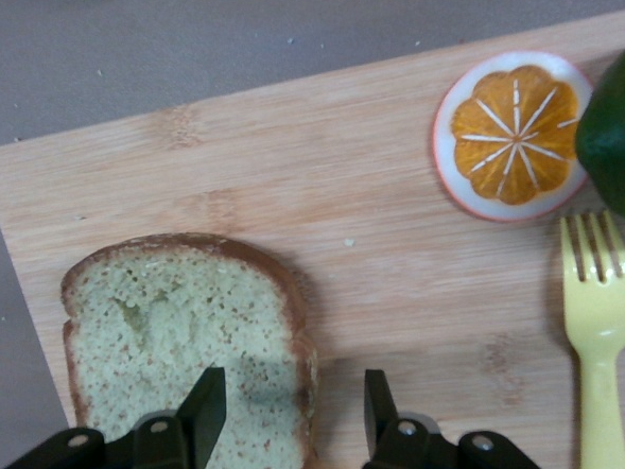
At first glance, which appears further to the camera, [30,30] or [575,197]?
[30,30]

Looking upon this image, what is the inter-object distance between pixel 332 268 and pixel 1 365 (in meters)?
0.197

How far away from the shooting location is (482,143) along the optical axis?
145 mm

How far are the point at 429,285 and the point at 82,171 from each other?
15.4 centimetres

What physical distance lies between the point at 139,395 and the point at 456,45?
0.628 feet

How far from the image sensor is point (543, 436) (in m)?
0.168

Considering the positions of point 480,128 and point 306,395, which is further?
point 306,395

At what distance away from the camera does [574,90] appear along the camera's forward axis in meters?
0.136

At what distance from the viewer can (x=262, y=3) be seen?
0.544ft

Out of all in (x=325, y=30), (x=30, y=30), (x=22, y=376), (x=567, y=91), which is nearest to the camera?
(x=567, y=91)

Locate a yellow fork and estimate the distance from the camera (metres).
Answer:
[599, 335], 0.147 metres

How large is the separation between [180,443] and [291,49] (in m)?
0.146

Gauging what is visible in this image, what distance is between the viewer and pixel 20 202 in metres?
0.186

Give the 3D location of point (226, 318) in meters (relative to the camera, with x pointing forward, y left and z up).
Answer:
(0.166, 0.035, -0.034)

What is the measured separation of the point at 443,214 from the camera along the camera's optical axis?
0.511 ft

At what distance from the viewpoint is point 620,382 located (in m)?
0.156

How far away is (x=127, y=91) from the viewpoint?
0.599 feet

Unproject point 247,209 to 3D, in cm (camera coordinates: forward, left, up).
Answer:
(16.9, 2.6, 1.0)
